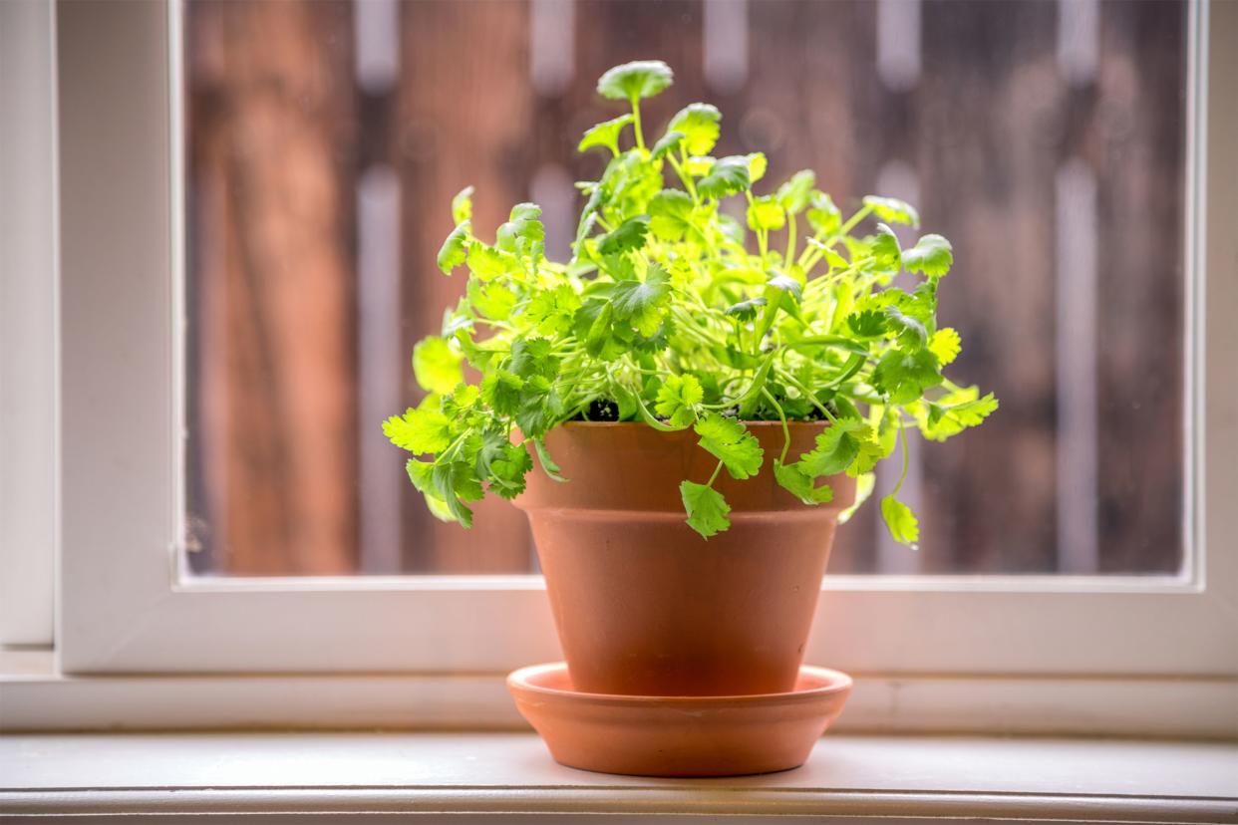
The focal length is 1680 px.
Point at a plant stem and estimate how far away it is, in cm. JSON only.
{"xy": [783, 424], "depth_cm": 68.8}
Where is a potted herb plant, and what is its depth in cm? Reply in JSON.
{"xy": [686, 398], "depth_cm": 67.4}
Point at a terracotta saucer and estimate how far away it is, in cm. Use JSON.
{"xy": [679, 723], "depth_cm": 69.5}
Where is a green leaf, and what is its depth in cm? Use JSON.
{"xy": [635, 81], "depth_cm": 72.0}
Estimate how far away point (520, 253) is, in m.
0.699
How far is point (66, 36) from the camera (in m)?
0.826
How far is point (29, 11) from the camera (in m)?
0.862
